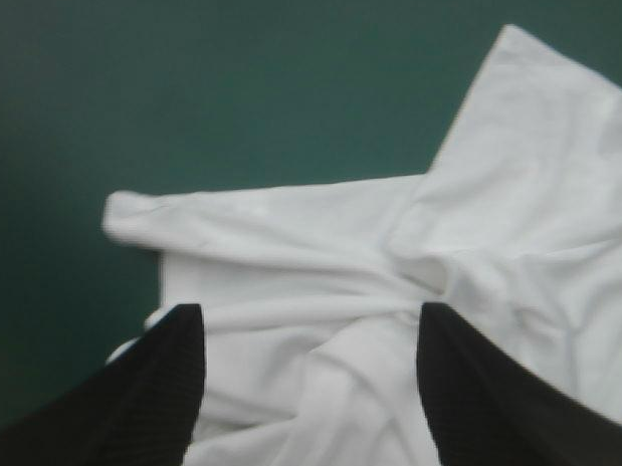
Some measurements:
pixel (x=414, y=129) depth: 35.1 cm.
lens-to-pixel (x=540, y=58) distance: 36.6 cm.
depth at pixel (x=521, y=413): 7.5 cm.
